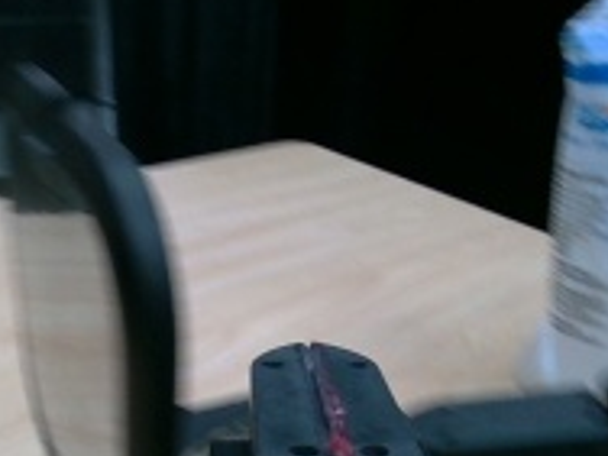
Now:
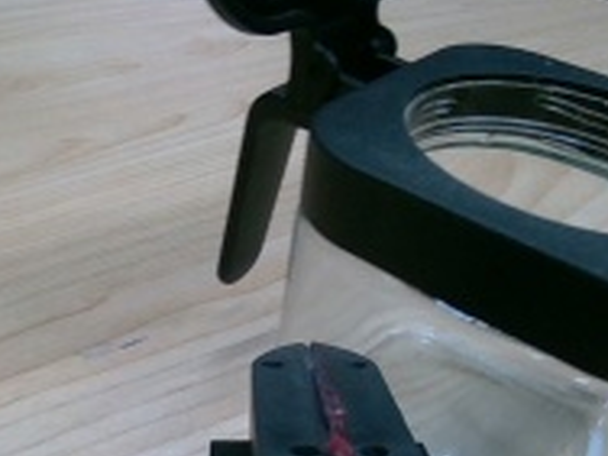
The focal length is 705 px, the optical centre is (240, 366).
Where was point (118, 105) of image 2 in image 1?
[1, 386]
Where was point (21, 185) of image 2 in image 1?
out of view
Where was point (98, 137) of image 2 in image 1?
out of view
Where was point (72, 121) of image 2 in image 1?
out of view
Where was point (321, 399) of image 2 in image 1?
on the gripper
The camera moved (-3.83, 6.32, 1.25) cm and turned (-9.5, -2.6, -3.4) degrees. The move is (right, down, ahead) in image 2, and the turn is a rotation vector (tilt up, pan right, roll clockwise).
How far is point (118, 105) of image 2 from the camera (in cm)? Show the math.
In image 1: (1, 386)
Lens distortion: small
Without the rotation = (1, 386) rotated by (9.5, 2.6, 3.4) degrees = (37, 256)
Parallax in y = 256 - 105 = 151 px
Pixels from centre = 256 - 366 = -110 px
Depth = (focal length × move down - pixels from centre × move ahead) / parallax = (705 × 6.32 - (-110) × 1.25) / 151 = (4455.6 - (-137.5)) / 151 = 4593.1 / 151 = 30.4 cm
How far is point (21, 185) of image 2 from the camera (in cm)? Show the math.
In image 1: out of view, so can't triangulate
Estimated depth ≈ 24.7 cm
